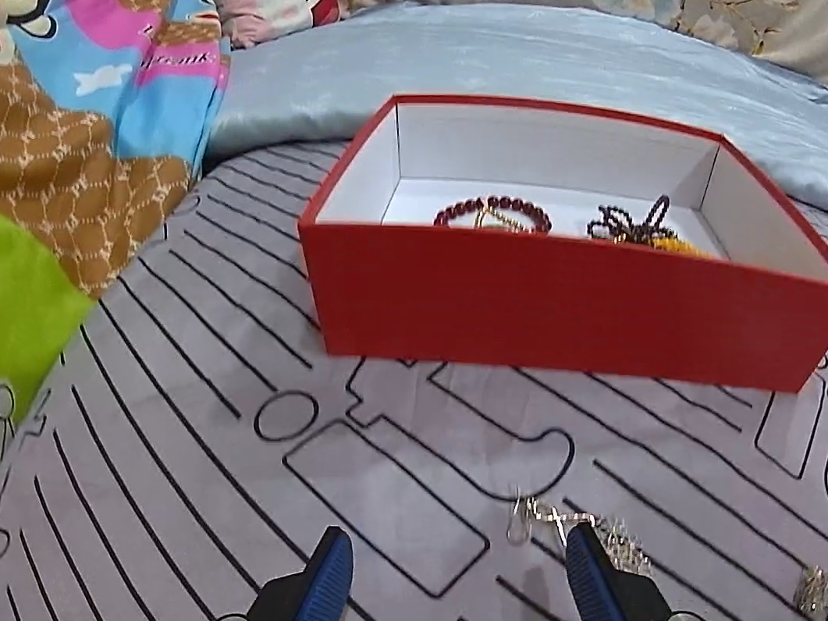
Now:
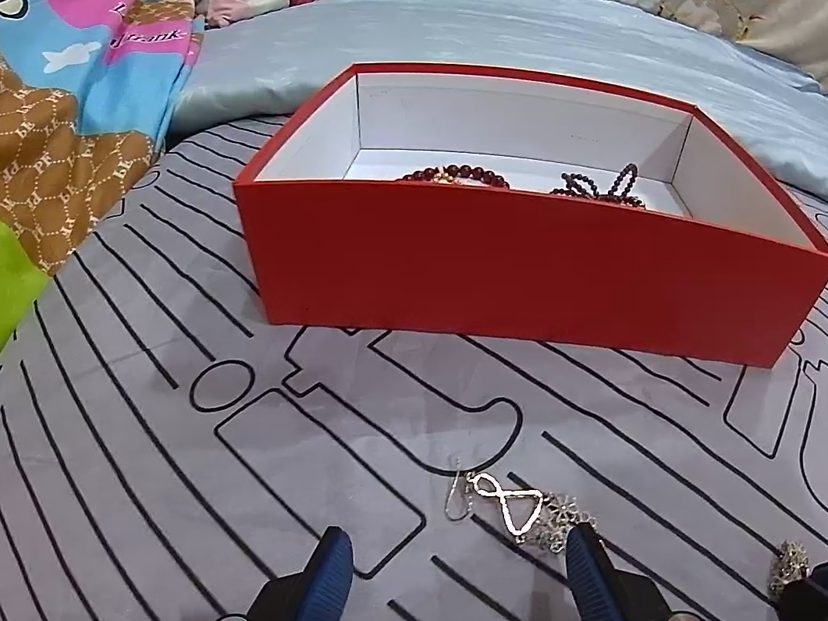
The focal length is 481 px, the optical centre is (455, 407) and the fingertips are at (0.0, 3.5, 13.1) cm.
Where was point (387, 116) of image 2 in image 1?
[427, 147]
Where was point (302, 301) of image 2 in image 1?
[361, 335]
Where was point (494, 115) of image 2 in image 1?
[529, 146]
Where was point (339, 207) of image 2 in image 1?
[398, 250]
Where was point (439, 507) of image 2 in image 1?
[501, 531]
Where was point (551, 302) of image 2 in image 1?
[595, 337]
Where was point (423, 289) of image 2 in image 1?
[479, 325]
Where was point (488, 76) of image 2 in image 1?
[523, 108]
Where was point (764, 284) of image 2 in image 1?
[790, 316]
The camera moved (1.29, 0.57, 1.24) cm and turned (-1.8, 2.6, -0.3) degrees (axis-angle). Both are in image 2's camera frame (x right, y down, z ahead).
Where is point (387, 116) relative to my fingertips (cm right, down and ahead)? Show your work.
Match in image 1: (427, 147)
Lens distortion: too large to triangulate
Depth ≈ 27.1 cm
Right of the camera ≈ -4.5 cm
Down from the camera ≈ -19.0 cm
Offset = (right, down, depth) - fingertips = (-4.5, -19.0, 27.1) - (0.0, 3.5, 13.1) = (-4.5, -22.5, 14.0) cm
Would closing now pinch that exact spot? no
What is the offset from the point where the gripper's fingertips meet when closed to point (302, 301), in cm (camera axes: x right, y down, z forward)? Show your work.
Match in image 1: (361, 335)
Lens distortion: too large to triangulate
Depth ≈ 17.5 cm
Right of the camera ≈ -5.9 cm
Down from the camera ≈ -4.1 cm
Offset = (right, down, depth) - fingertips = (-5.9, -4.1, 17.5) - (0.0, 3.5, 13.1) = (-5.9, -7.6, 4.4) cm
Would closing now pinch that exact spot? no
